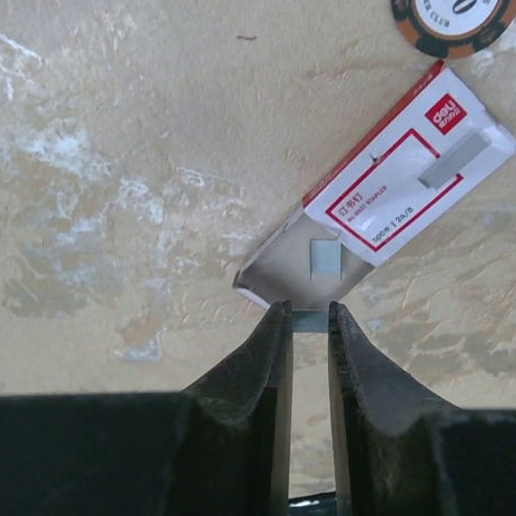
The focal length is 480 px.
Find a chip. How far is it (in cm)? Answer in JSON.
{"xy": [455, 16], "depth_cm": 14.8}
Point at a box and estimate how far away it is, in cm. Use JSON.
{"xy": [436, 146], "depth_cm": 16.1}
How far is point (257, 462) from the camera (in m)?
0.062
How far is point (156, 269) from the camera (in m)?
0.205
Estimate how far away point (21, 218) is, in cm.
19.3
